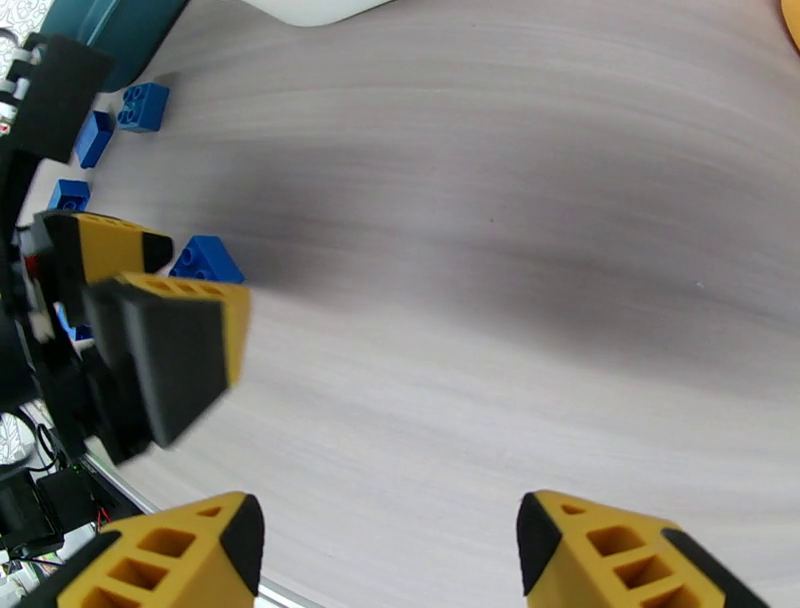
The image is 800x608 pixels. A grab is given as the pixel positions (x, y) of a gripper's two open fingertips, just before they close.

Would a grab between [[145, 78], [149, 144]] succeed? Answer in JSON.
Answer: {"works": false, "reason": "blocked"}

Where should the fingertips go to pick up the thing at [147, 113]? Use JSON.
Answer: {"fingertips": [[120, 133], [180, 82]]}

